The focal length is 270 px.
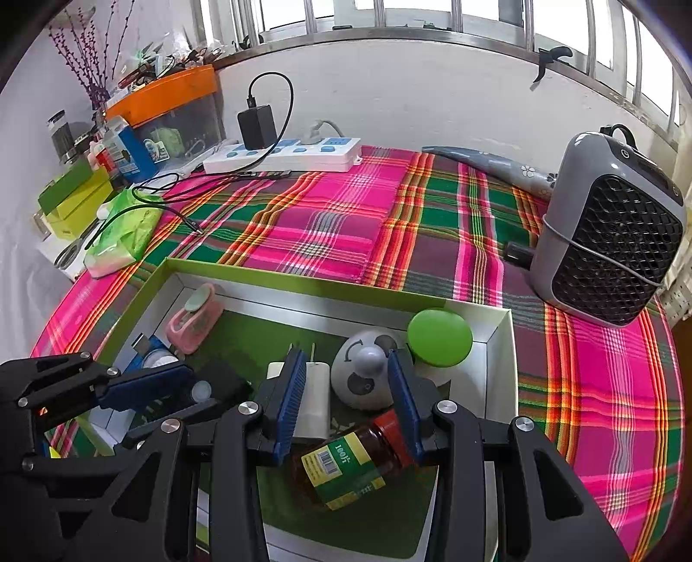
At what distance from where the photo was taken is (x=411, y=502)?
3.71 inches

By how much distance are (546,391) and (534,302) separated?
69mm

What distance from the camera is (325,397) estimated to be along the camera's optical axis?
4.63 inches

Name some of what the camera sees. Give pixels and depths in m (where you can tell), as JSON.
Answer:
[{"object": "green lid", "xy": [438, 337], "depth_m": 0.119}, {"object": "red-capped jar", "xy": [346, 463], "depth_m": 0.086}, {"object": "white power strip", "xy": [286, 156], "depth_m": 0.317}, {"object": "white plug", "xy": [316, 398], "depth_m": 0.116}, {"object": "bright plaid cloth", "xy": [346, 225], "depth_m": 0.227}, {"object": "grey heater", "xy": [605, 242]}]

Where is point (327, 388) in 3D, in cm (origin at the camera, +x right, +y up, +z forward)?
(-0.8, -4.7, 12.2)

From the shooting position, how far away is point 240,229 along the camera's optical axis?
24.4 cm

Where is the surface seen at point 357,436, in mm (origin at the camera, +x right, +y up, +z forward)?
(5, -58, 95)

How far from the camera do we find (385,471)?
0.085m

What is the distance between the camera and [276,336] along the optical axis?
16.2 centimetres

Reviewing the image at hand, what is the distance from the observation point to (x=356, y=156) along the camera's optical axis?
33.1 cm

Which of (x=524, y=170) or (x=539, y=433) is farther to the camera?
(x=524, y=170)

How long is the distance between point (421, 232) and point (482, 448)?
178mm

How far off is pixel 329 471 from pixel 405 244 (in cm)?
17.0

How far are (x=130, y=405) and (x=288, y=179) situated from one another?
29.8 cm

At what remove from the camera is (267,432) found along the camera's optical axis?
0.232 feet

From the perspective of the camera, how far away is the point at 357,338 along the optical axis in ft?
0.436

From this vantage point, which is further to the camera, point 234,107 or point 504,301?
point 234,107

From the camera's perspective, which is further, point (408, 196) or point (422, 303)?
point (408, 196)
